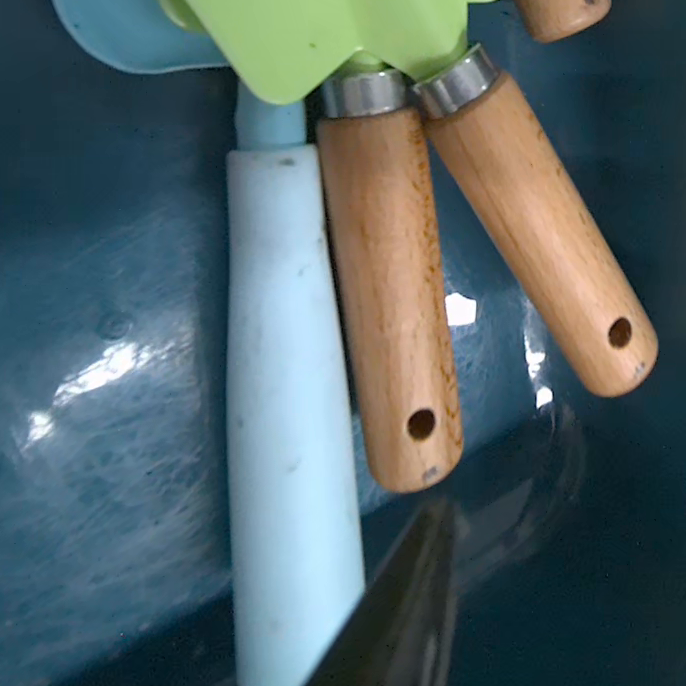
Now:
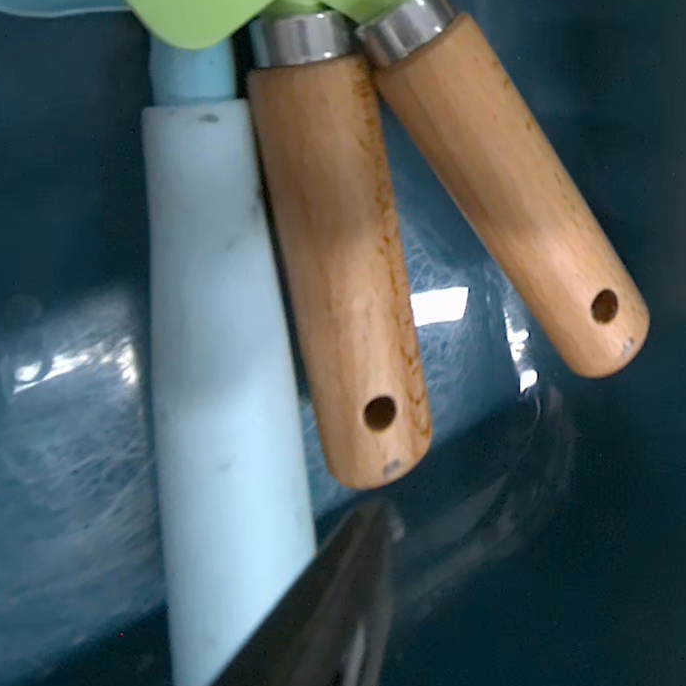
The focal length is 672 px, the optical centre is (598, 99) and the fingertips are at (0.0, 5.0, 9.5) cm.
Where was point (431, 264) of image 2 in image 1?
[461, 291]
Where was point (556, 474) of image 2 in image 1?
[568, 486]
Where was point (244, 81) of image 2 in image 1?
[314, 129]
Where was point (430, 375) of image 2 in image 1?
[459, 392]
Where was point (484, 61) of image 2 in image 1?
[521, 114]
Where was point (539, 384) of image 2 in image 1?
[554, 402]
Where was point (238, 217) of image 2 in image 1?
[307, 248]
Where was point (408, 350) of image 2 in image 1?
[446, 368]
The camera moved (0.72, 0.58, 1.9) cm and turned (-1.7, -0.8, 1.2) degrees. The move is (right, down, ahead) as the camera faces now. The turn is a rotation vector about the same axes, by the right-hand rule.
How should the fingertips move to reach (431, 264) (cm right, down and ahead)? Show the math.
In image 1: (461, 291)
Lens distortion: small
Without the rotation = (461, 291) rotated by (1.7, 0.8, -1.2) degrees = (476, 272)
Parallax in x = 476 - 431 = 45 px
Pixels from centre = 476 - 598 = -122 px
Depth = (focal length × move right - pixels from centre × move ahead) / parallax = (672 × 0.72 - (-122) × 1.9) / 45 = (483.84 - (-231.8)) / 45 = 715.64 / 45 = 15.9 cm
Right of the camera ≈ -3.9 cm
Down from the camera ≈ 3.7 cm
From the fingertips = (right, down, depth) - fingertips = (-3.9, 3.7, 15.9) - (0.0, 5.0, 9.5) = (-3.9, -1.3, 6.4) cm
Would the fingertips close on that exact spot? no
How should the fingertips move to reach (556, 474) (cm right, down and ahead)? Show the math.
In image 1: (568, 486)
Lens distortion: small
Without the rotation = (568, 486) rotated by (1.7, 0.8, -1.2) degrees = (586, 460)
Parallax in x = 586 - 556 = 30 px
Pixels from centre = 586 - 598 = -12 px
Depth = (focal length × move right - pixels from centre × move ahead) / parallax = (672 × 0.72 - (-12) × 1.9) / 30 = (483.84 - (-22.8)) / 30 = 506.64 / 30 = 16.9 cm
Right of the camera ≈ -1.1 cm
Down from the camera ≈ 8.9 cm
From the fingertips = (right, down, depth) - fingertips = (-1.1, 8.9, 16.9) - (0.0, 5.0, 9.5) = (-1.1, 3.9, 7.4) cm
Would the fingertips close on that exact spot? no
